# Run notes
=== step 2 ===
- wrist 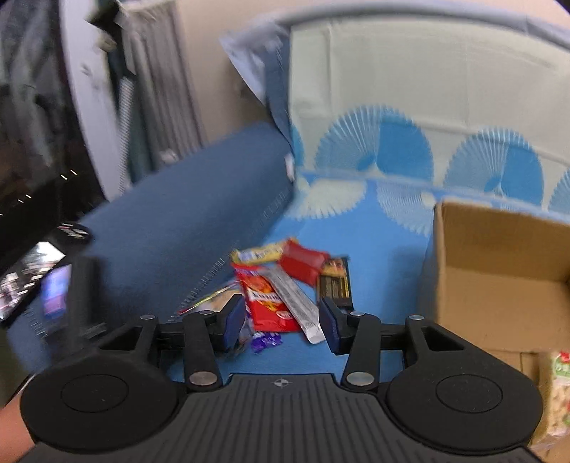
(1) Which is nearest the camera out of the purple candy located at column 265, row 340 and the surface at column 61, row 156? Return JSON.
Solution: {"answer": "purple candy located at column 265, row 340"}
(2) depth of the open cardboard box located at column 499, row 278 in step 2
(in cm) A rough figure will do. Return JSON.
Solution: {"answer_cm": 29}
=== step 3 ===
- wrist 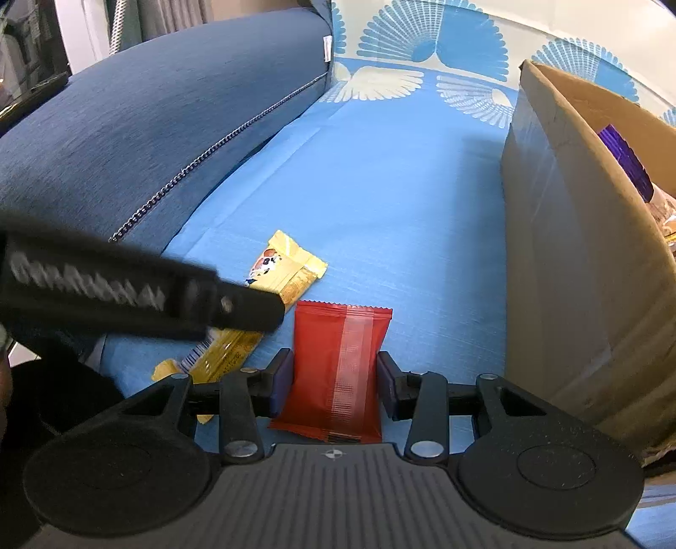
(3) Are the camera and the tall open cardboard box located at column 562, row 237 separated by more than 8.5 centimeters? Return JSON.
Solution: {"answer": true}
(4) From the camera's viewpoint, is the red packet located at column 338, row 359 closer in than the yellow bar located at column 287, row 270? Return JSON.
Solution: {"answer": true}
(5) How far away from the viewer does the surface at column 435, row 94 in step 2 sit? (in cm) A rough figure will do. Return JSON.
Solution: {"answer_cm": 44}
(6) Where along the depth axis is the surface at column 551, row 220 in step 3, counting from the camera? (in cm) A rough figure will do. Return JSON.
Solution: {"answer_cm": 14}
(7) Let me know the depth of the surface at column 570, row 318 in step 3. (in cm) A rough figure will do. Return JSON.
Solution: {"answer_cm": 10}
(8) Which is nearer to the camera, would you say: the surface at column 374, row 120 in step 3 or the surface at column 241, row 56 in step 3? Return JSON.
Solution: {"answer": "surface at column 241, row 56 in step 3"}
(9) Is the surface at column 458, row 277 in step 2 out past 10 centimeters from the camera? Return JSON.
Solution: {"answer": true}
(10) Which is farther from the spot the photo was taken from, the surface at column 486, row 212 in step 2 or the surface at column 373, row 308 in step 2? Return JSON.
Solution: {"answer": "surface at column 373, row 308 in step 2"}
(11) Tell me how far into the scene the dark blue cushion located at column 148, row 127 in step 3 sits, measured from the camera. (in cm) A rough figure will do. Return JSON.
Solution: {"answer_cm": 21}
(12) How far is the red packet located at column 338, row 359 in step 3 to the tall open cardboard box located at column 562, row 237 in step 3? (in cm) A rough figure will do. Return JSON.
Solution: {"answer_cm": 12}
